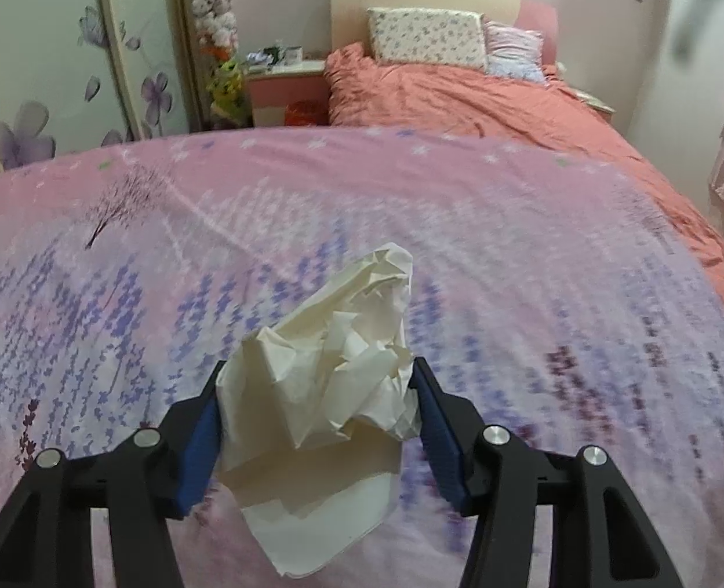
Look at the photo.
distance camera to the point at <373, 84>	50.4 in.
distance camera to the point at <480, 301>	8.6 in.
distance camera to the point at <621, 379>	7.1 in.
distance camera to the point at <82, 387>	6.1 in.
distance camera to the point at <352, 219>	10.4 in.
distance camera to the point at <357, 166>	12.6 in.
